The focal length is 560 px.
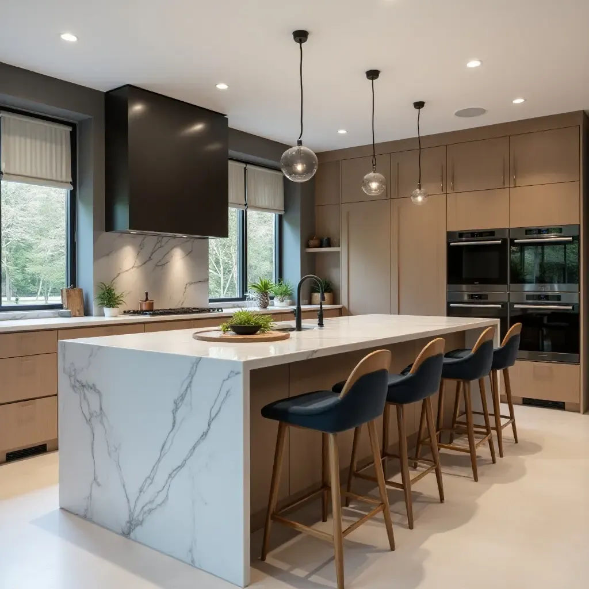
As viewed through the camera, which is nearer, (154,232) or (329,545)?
(329,545)

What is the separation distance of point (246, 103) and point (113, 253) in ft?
5.63

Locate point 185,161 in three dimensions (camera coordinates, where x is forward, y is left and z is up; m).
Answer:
(4.78, 0.93, 1.13)

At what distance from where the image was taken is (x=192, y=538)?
226cm

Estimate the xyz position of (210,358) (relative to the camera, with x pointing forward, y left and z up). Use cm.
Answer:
(216, 33, -25)

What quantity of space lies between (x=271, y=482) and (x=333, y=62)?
2868 mm

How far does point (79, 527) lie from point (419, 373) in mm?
1755

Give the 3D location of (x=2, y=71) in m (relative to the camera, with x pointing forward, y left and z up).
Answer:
(3.88, 2.03, 1.55)

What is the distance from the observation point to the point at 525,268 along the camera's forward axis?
521 cm

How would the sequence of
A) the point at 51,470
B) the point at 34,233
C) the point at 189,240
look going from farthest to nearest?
the point at 189,240, the point at 34,233, the point at 51,470

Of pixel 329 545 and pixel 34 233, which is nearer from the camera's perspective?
pixel 329 545

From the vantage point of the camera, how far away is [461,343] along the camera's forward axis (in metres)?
4.49

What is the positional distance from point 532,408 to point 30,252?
458 cm

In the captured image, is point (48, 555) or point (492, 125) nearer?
point (48, 555)

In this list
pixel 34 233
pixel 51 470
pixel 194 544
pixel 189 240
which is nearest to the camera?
pixel 194 544

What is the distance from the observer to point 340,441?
124 inches

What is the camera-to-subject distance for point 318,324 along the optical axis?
3500 mm

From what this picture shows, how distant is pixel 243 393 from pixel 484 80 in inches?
133

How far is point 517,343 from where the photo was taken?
393 cm

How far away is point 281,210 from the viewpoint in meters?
6.62

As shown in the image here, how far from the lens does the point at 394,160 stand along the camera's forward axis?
6.05 m

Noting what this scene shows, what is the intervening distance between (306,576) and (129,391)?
1075 mm

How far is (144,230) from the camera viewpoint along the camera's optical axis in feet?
14.7
